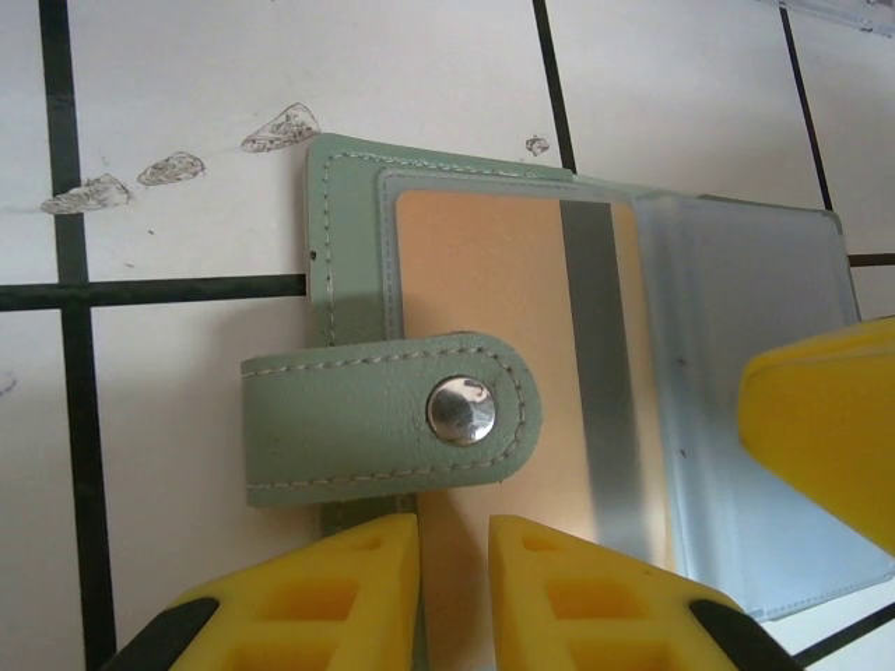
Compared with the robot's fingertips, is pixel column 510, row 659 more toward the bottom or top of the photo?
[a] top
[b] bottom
[b] bottom
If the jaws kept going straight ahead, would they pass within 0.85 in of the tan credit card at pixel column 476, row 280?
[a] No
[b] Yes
[a] No
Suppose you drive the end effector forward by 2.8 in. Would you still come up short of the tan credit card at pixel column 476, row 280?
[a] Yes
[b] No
[b] No
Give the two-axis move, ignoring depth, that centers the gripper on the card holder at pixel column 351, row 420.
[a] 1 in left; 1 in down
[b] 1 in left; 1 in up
[b] 1 in left; 1 in up
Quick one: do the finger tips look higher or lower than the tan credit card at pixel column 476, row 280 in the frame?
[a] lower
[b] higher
[a] lower
